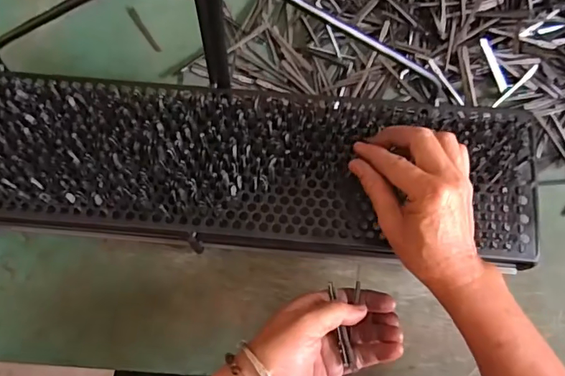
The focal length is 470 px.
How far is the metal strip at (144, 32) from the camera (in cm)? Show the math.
Opposite edges: (128, 6), (158, 52)
True size ~ 6.3 cm
Size in the image = sqrt((158 - 128)**2 + (52 - 6)**2) = 55 px
Depth = focal length * true size / size in the image = 470 * 6.3 / 55 = 53.8 cm
